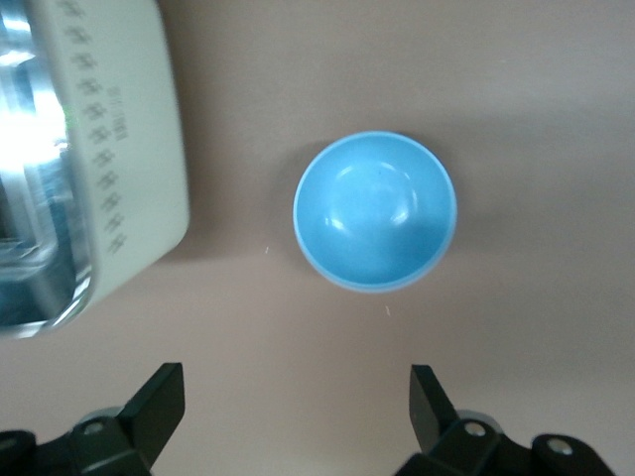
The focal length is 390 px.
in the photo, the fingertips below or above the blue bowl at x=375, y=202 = below
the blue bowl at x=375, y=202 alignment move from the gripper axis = 6.0 cm right; 8.2 cm up
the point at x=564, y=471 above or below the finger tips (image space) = below
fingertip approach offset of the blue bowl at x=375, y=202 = 19.7 cm
